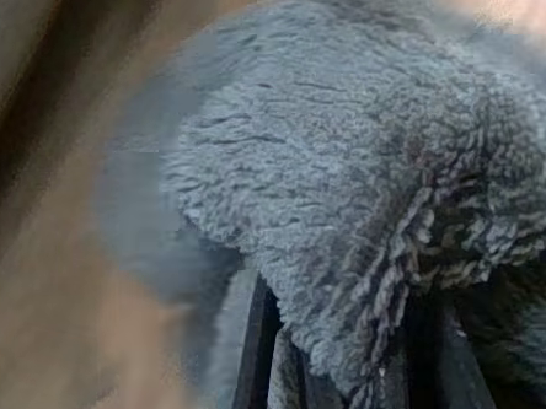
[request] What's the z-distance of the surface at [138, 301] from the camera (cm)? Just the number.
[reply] 24.2
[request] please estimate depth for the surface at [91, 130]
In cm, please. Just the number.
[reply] 25.0
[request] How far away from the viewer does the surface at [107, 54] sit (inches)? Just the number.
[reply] 9.7
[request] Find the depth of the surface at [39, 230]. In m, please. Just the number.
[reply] 0.266
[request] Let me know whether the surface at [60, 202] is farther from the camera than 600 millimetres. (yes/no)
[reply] No.
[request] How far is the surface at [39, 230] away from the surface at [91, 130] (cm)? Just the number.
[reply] 4.1
